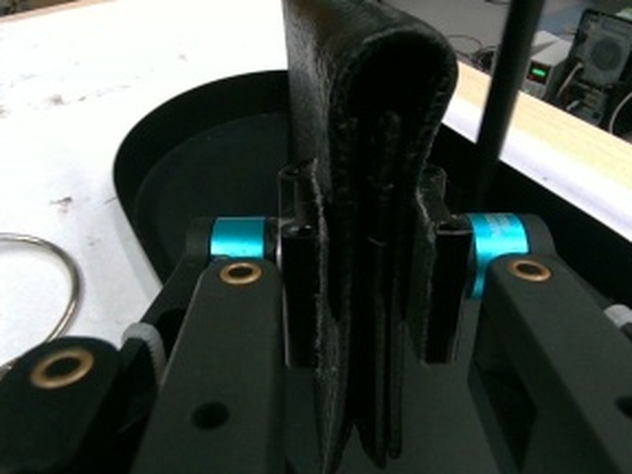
What's the range from the camera to the black wallet located at (365, 218)? (Unit: centimetres) Number only. If it isn't there, say "unknown". Answer: 8.7
